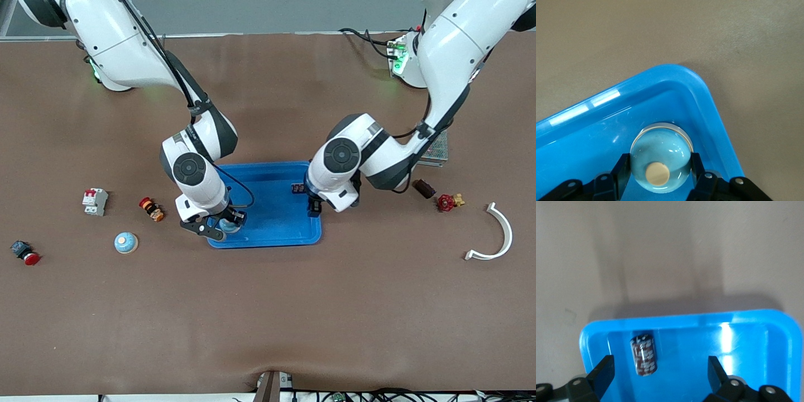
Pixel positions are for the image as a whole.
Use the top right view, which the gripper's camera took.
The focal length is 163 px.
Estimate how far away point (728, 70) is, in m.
0.158
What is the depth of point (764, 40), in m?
0.151
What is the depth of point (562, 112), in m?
0.142
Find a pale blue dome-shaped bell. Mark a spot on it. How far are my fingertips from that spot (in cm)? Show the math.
Where the fingertips would meet: pixel (660, 160), depth ~ 16.4 cm
Pale blue dome-shaped bell: pixel (660, 161), depth ~ 13.4 cm
Forward = object depth - fingertip depth = 13.4 - 16.4 = -3.0 cm
Right of the fingertips ~ 0.3 cm
Down from the fingertips ~ -1.0 cm
Distance = sqrt(forward**2 + right**2 + down**2) = sqrt((-3.0)**2 + 0.3**2 + (-1.0)**2) = 3.2 cm
